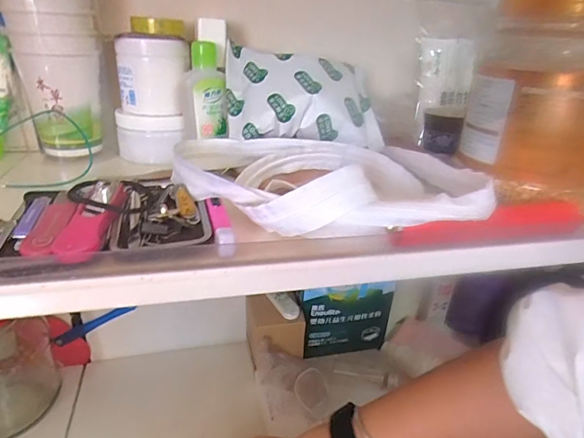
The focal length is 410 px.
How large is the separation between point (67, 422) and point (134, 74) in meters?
0.412

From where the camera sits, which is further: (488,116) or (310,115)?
(310,115)

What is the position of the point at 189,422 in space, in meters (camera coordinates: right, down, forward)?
(-0.124, 0.248, 0.500)

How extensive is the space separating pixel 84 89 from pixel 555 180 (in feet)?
1.357

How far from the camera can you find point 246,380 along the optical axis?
0.552 meters

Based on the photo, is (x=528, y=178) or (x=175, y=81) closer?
(x=528, y=178)

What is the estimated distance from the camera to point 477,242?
280 mm

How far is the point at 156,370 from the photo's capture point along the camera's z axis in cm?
54.2

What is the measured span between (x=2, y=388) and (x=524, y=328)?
583 mm

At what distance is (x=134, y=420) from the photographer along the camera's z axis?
50.1 centimetres

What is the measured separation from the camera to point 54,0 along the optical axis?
0.353 meters

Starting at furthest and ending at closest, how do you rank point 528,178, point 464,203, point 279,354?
point 279,354
point 528,178
point 464,203

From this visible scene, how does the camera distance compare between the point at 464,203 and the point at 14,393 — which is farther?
the point at 14,393

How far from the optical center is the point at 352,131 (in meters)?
0.394

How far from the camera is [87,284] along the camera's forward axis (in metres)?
0.228

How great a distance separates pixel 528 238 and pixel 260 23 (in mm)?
375

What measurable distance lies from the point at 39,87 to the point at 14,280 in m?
0.227

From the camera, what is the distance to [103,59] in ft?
1.324

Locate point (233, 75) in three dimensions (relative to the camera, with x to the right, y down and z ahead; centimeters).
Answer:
(-5.7, -14.1, 40.3)

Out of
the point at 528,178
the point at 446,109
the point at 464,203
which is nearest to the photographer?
the point at 464,203

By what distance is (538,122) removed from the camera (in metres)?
0.298

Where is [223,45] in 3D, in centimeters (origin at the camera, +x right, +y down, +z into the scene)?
(-6.8, -17.1, 40.6)

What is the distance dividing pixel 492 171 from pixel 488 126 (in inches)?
1.42
